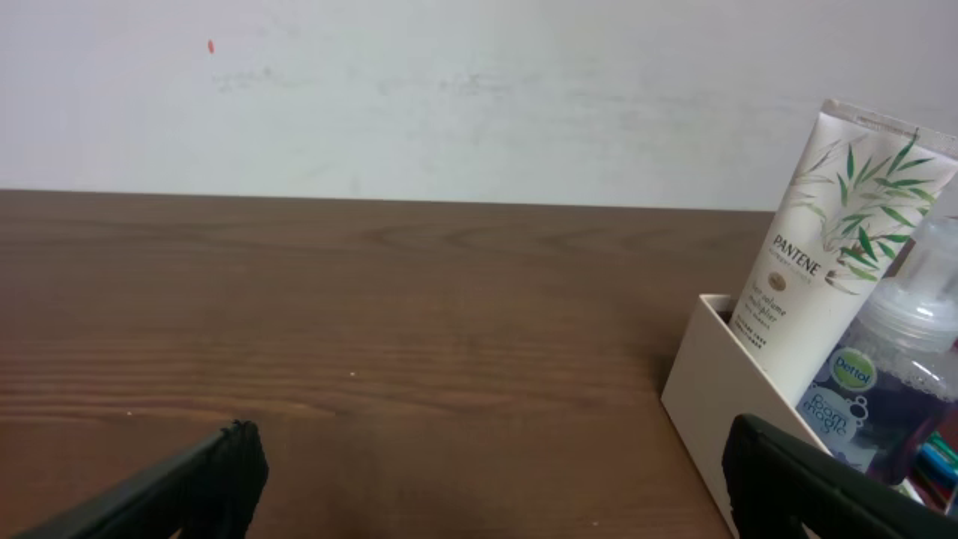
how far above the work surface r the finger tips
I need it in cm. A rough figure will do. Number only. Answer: 17
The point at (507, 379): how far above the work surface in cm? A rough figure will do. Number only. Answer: 0
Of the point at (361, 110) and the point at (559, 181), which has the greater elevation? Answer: point at (361, 110)
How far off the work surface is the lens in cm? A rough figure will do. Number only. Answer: 25
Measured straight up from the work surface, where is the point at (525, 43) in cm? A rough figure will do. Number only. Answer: 19
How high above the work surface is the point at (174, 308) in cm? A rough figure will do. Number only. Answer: 0
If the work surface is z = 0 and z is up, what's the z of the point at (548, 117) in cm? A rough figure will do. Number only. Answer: 11
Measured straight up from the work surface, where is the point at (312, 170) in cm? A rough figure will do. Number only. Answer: 3
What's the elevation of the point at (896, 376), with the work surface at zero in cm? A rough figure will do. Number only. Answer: 9
